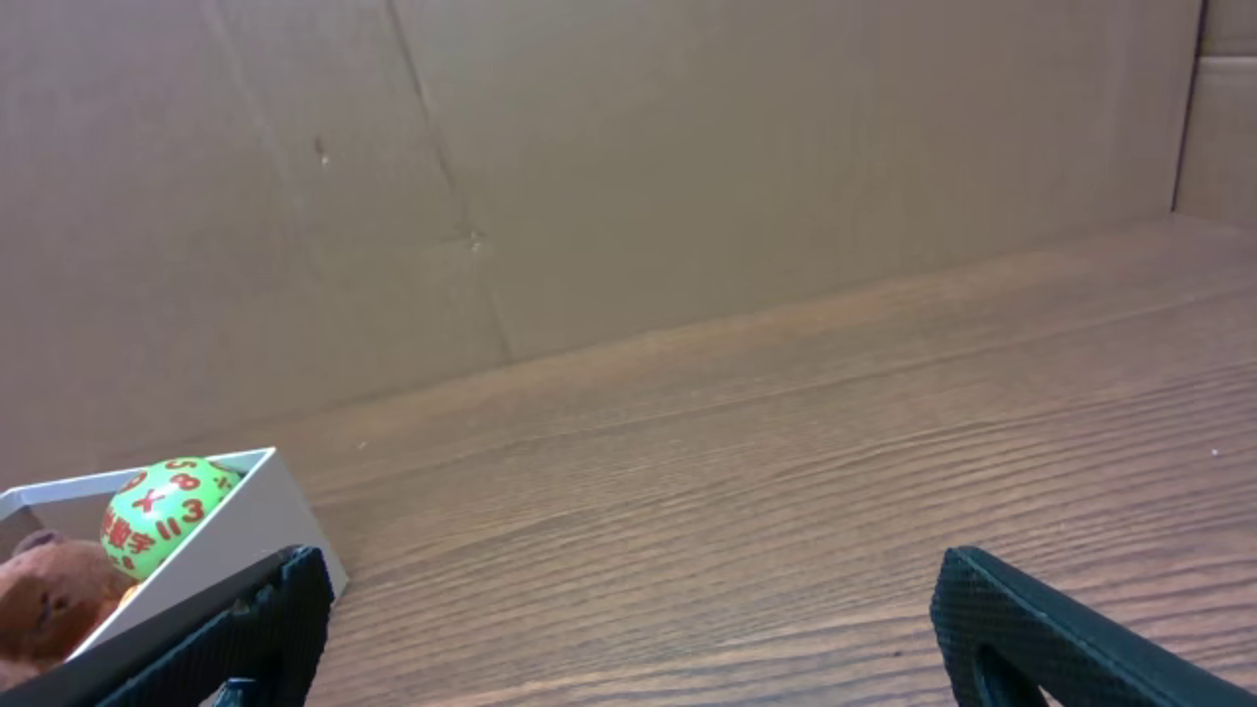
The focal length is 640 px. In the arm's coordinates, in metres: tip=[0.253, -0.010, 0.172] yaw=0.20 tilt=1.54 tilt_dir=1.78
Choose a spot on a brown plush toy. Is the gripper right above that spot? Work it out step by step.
Brown plush toy: pixel (63, 588)
Going straight down, the gripper lands: below the image
Gap right in the image ≈ -0.311 m
Gap up in the image ≈ 0.157 m
Image right, in the arm's axes = (cos(yaw), sin(yaw)) = (cos(0.20), sin(0.20)) = (0.980, 0.199)
Image up, in the arm's axes = (-sin(yaw), cos(yaw)) = (-0.199, 0.980)
Move = gap right × image right + gap up × image up = -0.311 × (0.980, 0.199) + 0.157 × (-0.199, 0.980) = (-0.336, 0.092) m
Goal = tip + move = (0.253, -0.010) + (-0.336, 0.092) = (-0.083, 0.082) m
Distance to move = √((-0.336)² + 0.092²) = 0.348 m
Lined up (within 0.02 m)? 0.348 ≥ 0.02, so no
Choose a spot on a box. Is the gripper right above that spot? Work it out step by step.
Box: pixel (260, 521)
Going straight down, the gripper lands: below the image
Gap right in the image ≈ -0.225 m
Gap up in the image ≈ 0.190 m
Image right, in the arm's axes = (cos(yaw), sin(yaw)) = (cos(0.20), sin(0.20)) = (0.980, 0.199)
Image up, in the arm's axes = (-sin(yaw), cos(yaw)) = (-0.199, 0.980)
Move = gap right × image right + gap up × image up = -0.225 × (0.980, 0.199) + 0.190 × (-0.199, 0.980) = (-0.258, 0.141) m
Goal = tip + move = (0.253, -0.010) + (-0.258, 0.141) = (-0.005, 0.131) m
Distance to move = √((-0.258)² + 0.141²) = 0.294 m
Lined up (within 0.02 m)? 0.294 ≥ 0.02, so no
